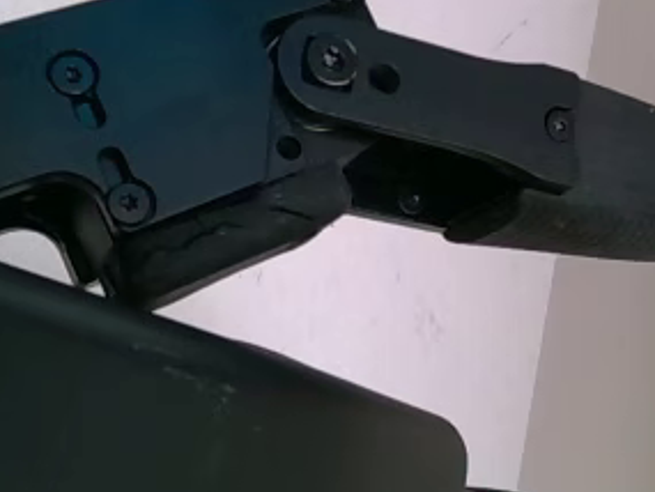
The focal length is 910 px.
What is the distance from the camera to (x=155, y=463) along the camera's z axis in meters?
0.066

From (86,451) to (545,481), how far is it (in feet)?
1.906

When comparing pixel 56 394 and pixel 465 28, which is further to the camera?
pixel 465 28

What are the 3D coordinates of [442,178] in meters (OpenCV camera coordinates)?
(0.013, -0.008, 0.100)

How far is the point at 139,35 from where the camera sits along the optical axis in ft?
0.272

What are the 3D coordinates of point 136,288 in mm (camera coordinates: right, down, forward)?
(-17, 4, 84)

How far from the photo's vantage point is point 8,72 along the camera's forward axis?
78mm

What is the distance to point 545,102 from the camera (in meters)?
0.095

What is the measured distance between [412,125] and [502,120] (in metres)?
0.010

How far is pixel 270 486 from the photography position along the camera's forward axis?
0.072 meters

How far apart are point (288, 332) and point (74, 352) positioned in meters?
0.309

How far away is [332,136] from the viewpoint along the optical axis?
0.293ft

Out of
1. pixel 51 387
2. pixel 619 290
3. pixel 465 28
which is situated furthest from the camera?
pixel 619 290

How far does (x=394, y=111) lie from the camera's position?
8.9 centimetres

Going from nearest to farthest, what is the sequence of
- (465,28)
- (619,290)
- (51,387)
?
(51,387), (465,28), (619,290)

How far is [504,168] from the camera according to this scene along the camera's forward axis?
93 millimetres

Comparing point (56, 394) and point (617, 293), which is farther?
point (617, 293)

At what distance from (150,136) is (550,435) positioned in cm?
57.7

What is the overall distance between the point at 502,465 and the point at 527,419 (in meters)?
0.050

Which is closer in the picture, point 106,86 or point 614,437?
point 106,86

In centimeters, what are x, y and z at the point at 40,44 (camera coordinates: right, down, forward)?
(-2.5, -1.7, 7.9)

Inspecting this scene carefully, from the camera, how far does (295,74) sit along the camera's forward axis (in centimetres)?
8.6
